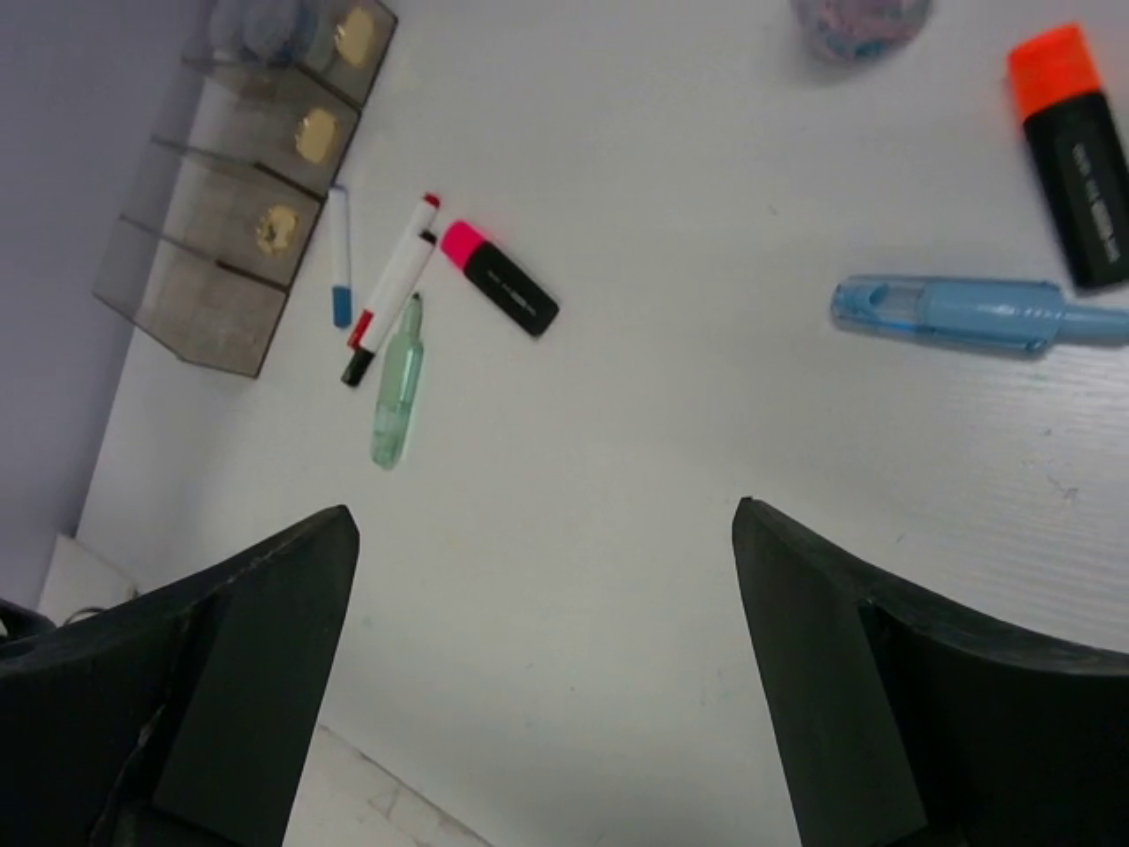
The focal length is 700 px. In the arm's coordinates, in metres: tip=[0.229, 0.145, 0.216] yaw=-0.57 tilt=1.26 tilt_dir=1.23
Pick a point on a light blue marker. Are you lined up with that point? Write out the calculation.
Light blue marker: at (971, 314)
Spot straight below the gripper: (811, 584)
Gap right in the picture ≈ 0.079 m
Gap up in the picture ≈ 0.096 m
Picture right, in the arm's axes = (cos(yaw), sin(yaw)) = (cos(-0.57), sin(-0.57)) = (0.842, -0.540)
Picture up, in the arm's axes = (-sin(yaw), cos(yaw)) = (0.540, 0.842)
Move = gap right · picture right + gap up · picture up = 0.079 · (0.842, -0.540) + 0.096 · (0.540, 0.842) = (0.118, 0.038) m
New position = tip + move = (0.229, 0.145) + (0.118, 0.038) = (0.347, 0.183) m
Length of the move = √(0.118² + 0.038²) = 0.124 m
Lined up (within 0.02 m)? 0.124 ≥ 0.02, so no
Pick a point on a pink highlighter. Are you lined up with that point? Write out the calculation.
Pink highlighter: at (500, 277)
Spot straight below the gripper: (811, 584)
Gap right in the picture ≈ -0.155 m
Gap up in the picture ≈ 0.187 m
Picture right, in the arm's axes = (cos(yaw), sin(yaw)) = (cos(-0.57), sin(-0.57)) = (0.842, -0.540)
Picture up, in the arm's axes = (-sin(yaw), cos(yaw)) = (0.540, 0.842)
Move = gap right · picture right + gap up · picture up = -0.155 · (0.842, -0.540) + 0.187 · (0.540, 0.842) = (-0.030, 0.241) m
New position = tip + move = (0.229, 0.145) + (-0.030, 0.241) = (0.199, 0.386) m
Length of the move = √((-0.030)² + 0.241²) = 0.243 m
Lined up (within 0.02 m)? 0.243 ≥ 0.02, so no
